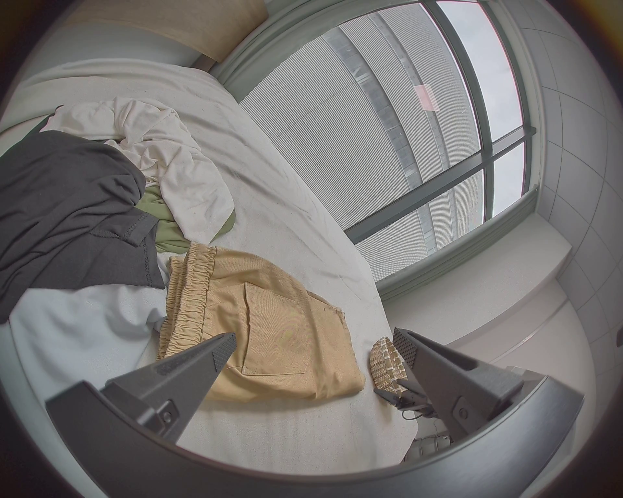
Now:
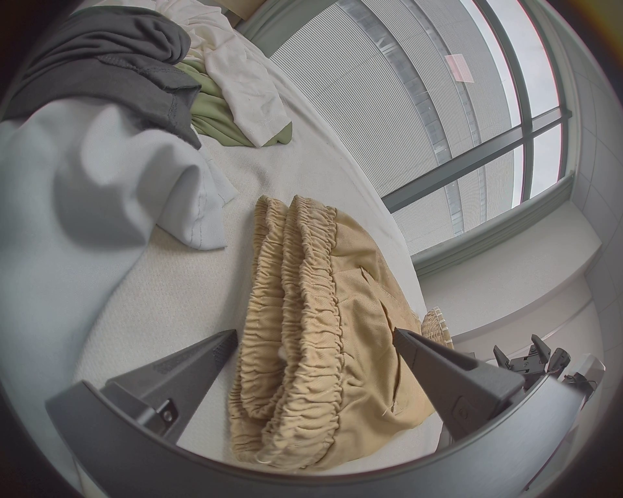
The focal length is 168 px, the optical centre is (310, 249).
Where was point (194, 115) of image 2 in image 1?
[158, 242]
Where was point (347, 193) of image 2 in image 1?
[288, 253]
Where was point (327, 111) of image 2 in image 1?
[293, 153]
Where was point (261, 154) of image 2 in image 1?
hidden
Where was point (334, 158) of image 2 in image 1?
[281, 218]
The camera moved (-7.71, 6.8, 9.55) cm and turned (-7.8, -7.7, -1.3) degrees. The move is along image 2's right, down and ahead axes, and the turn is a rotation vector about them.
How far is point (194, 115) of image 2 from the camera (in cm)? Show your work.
In image 1: (158, 242)
Lens distortion: too large to triangulate
Estimated depth ≈ 9.3 cm
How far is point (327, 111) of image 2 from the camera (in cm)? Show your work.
In image 1: (293, 153)
Lens distortion: too large to triangulate
Estimated depth ≈ 87.5 cm
